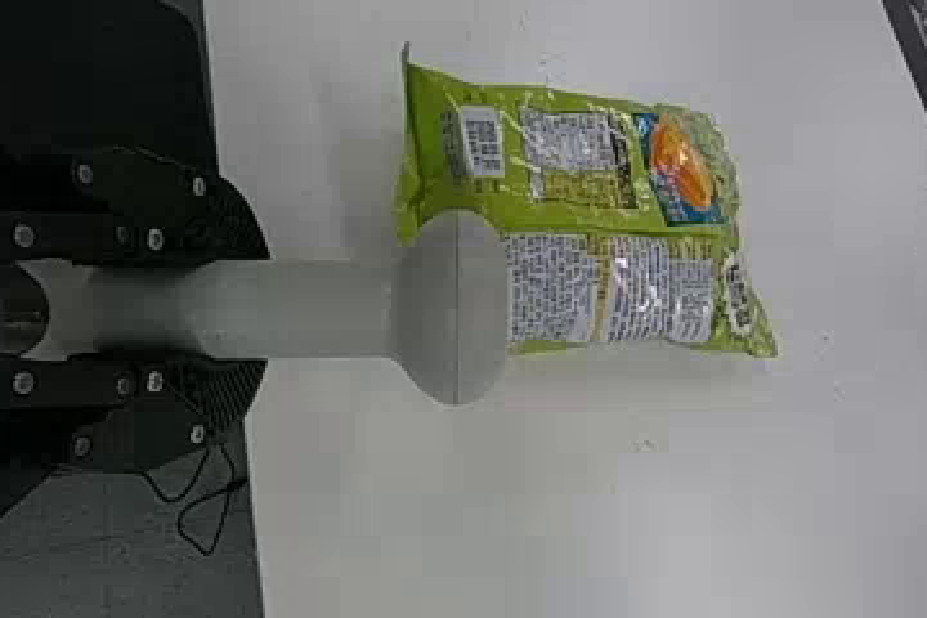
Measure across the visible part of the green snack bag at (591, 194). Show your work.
True span ≈ 14.0 cm
Edges: (581, 343), (598, 99)
Apparent span = √((598 - 581)² + (343 - 99)²) = 245 px
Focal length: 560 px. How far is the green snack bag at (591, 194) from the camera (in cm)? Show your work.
Depth = focal length × true span / apparent span = 560 × 14.0 / 245 = 32.0 cm
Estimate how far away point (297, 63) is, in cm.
31.7
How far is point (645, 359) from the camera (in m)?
0.34
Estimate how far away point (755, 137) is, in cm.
41.9
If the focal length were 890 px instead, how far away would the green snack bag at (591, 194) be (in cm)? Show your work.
Depth = focal length × true span / apparent span = 890 × 14.0 / 245 = 50.9 cm
